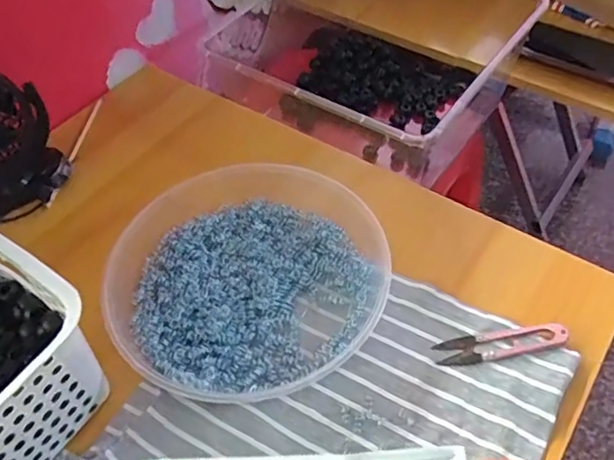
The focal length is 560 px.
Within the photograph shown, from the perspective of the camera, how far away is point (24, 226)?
54.8 centimetres

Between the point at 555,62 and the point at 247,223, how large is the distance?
0.466m

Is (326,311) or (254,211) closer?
(326,311)

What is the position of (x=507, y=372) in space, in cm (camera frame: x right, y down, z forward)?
(15.3, 10.9, 42.4)

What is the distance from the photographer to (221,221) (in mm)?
520

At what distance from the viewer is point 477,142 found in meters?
0.747

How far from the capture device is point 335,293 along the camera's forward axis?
47.3 centimetres

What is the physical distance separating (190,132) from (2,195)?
7.72 inches

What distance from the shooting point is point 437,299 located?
1.533 feet

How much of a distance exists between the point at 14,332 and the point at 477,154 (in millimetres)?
583

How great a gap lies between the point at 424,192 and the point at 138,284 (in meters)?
0.280

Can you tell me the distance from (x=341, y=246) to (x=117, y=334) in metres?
0.199

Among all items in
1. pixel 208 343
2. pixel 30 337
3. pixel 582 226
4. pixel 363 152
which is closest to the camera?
pixel 30 337

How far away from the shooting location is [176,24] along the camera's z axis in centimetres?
72.4

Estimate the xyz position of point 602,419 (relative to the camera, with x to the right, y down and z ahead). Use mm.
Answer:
(501, 322, 941)

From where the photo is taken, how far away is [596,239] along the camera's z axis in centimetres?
117.6

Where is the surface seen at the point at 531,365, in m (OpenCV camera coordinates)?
(0.172, 0.104, 0.426)

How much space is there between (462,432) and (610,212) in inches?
39.03

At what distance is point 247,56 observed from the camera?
0.868 metres

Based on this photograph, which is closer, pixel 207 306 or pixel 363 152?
pixel 207 306

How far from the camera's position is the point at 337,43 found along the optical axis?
30.94 inches

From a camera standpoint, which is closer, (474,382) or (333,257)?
(474,382)

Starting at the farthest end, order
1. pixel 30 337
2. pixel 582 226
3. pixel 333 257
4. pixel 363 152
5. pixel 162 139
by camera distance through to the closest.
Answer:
pixel 582 226, pixel 363 152, pixel 162 139, pixel 333 257, pixel 30 337
